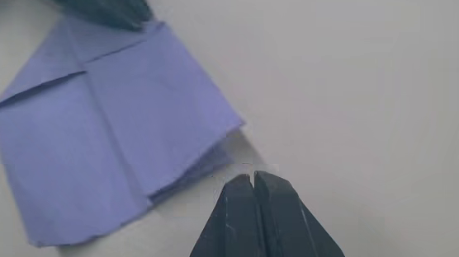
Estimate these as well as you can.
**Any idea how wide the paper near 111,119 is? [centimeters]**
8.5 centimeters

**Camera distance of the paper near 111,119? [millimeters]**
125 millimeters

